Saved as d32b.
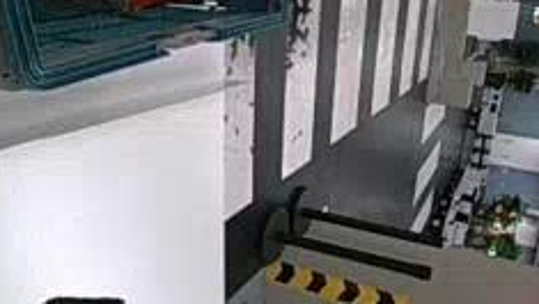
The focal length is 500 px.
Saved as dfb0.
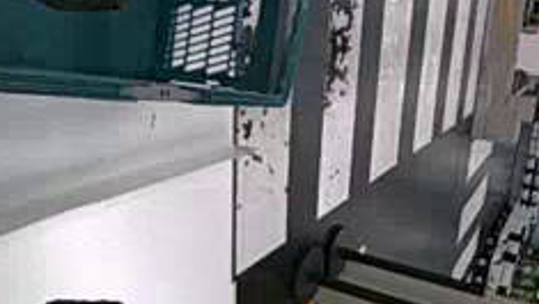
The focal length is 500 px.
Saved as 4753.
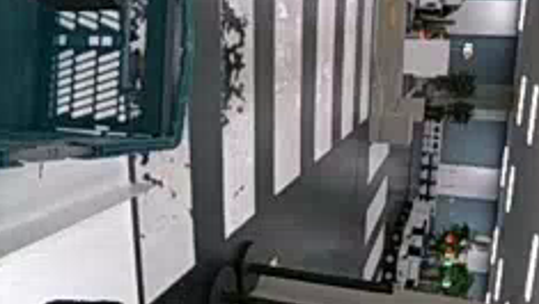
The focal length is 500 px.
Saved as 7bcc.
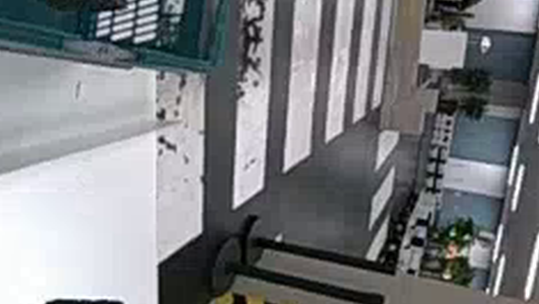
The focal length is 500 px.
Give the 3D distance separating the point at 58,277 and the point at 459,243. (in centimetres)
1113cm

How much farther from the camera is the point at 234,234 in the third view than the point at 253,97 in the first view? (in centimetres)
51cm

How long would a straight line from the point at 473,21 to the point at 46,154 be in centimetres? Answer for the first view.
858cm

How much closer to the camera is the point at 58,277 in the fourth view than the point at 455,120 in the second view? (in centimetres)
466cm

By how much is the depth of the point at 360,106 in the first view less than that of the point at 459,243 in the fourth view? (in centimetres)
669cm

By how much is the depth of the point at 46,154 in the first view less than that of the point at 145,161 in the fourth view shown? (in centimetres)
22cm

